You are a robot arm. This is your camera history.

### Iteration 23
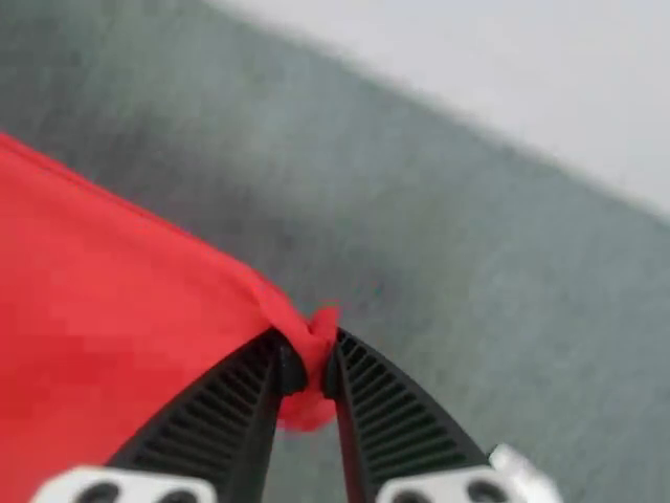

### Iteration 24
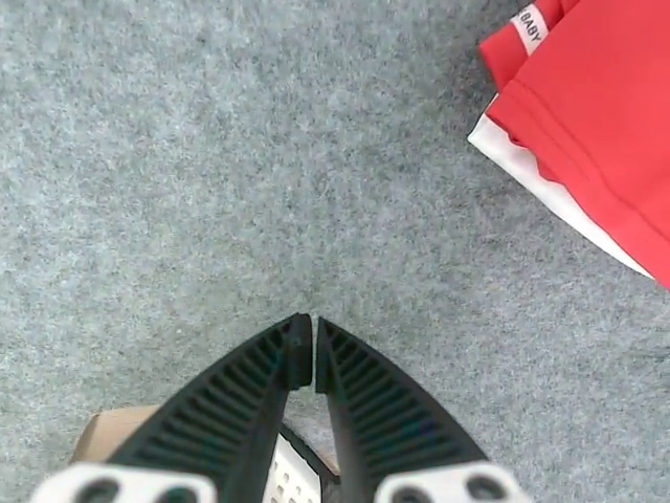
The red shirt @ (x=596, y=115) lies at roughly 7.5 in from the camera.
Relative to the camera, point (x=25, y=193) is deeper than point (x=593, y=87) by 1.3 in.
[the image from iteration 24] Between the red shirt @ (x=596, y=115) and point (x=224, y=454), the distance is 7.4 in.
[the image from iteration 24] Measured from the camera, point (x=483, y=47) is 7.8 in away.
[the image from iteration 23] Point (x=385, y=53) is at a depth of 13.1 in.
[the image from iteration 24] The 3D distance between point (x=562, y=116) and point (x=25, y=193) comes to 9.5 in.
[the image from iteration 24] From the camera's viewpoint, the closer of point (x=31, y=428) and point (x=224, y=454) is point (x=224, y=454).
